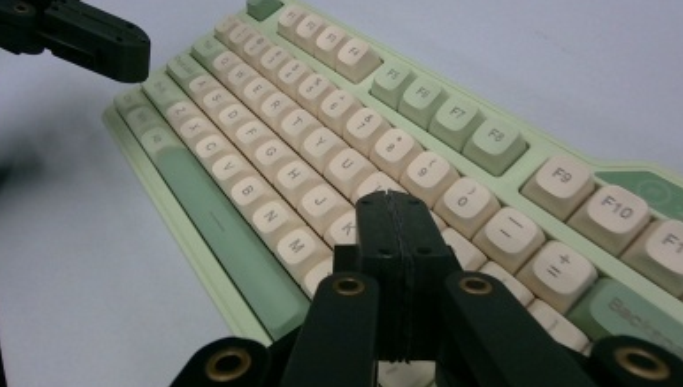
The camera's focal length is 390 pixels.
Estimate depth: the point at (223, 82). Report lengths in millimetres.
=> 222 mm
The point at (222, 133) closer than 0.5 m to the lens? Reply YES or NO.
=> YES
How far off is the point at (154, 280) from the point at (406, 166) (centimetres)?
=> 13.3 cm
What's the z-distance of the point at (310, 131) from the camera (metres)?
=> 0.179 m
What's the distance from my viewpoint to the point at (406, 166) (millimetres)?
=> 155 mm
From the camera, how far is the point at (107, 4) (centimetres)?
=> 38.2 cm
